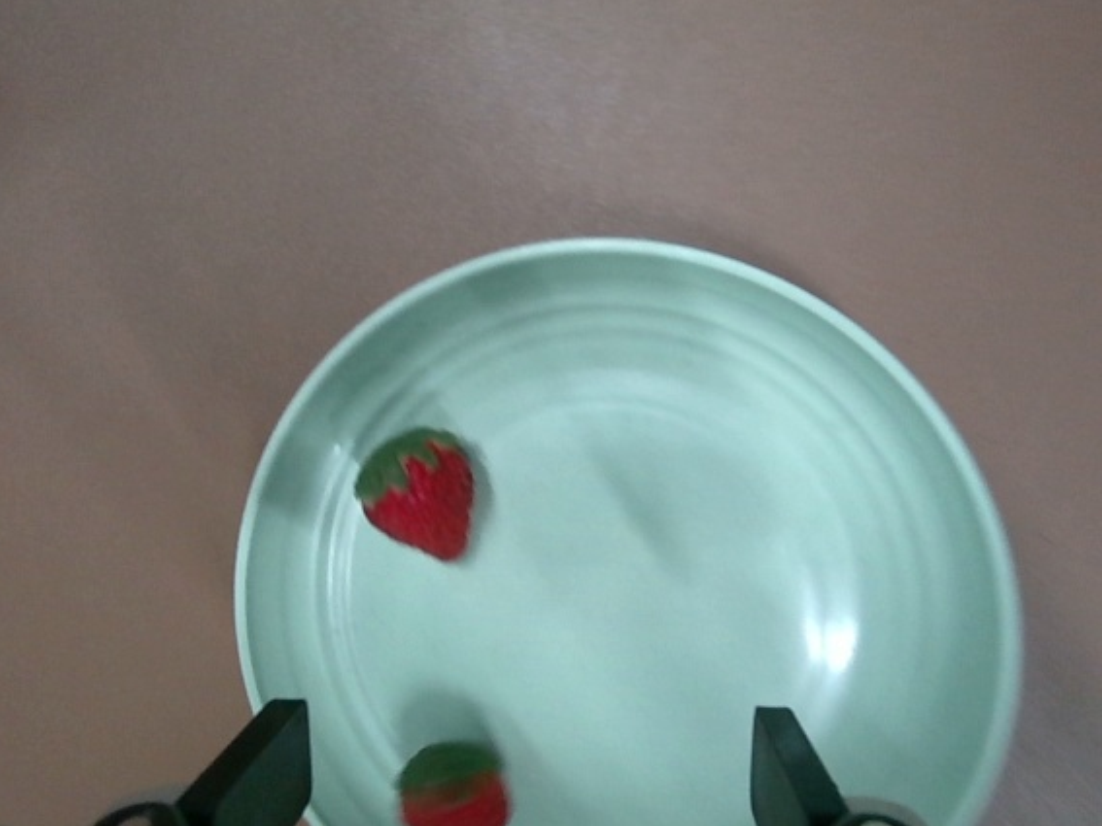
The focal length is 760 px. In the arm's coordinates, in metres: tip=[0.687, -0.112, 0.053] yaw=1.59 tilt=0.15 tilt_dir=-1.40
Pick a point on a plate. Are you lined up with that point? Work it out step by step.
Plate: pixel (846, 494)
Going straight down, the gripper lands at: (572, 657)
Gap right in the image ≈ 0.075 m
Gap up in the image ≈ 0.049 m
Image right, in the arm's axes = (cos(yaw), sin(yaw)) = (cos(1.59), sin(1.59)) = (-0.019, 1.000)
Image up, in the arm's axes = (-sin(yaw), cos(yaw)) = (-1.000, -0.019)
Move = gap right × image right + gap up × image up = 0.075 × (-0.019, 1.000) + 0.049 × (-1.000, -0.019) = (-0.050, 0.074) m
Goal = tip + move = (0.687, -0.112) + (-0.050, 0.074) = (0.637, -0.038) m
Distance to move = √((-0.050)² + 0.074²) = 0.089 m
Lined up (within 0.02 m)? 0.089 ≥ 0.02, so no
